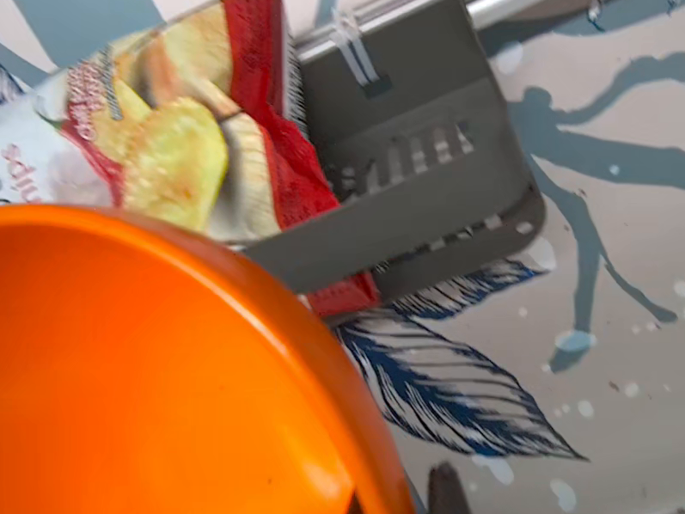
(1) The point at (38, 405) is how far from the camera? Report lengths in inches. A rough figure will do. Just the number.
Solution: 5
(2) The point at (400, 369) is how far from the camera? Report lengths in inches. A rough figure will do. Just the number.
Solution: 19
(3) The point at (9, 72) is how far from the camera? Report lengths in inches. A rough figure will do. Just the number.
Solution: 16
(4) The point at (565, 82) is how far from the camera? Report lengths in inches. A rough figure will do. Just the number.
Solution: 14
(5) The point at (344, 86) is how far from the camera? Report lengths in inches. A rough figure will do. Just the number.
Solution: 13
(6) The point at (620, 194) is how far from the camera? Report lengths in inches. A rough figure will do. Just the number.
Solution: 15
